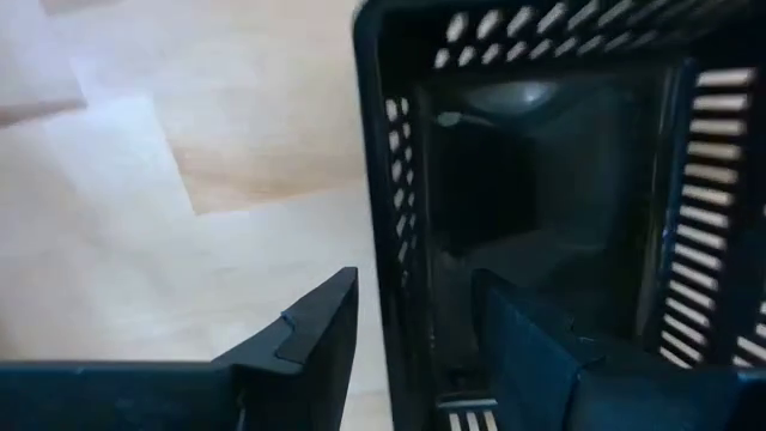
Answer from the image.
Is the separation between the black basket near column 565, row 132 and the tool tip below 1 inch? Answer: Nope
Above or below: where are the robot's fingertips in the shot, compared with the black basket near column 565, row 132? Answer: Below
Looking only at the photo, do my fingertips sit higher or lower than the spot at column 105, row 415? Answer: Higher
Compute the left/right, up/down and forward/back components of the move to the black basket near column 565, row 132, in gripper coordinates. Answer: Right 5.1 cm, up 3.8 cm and forward 3.7 cm
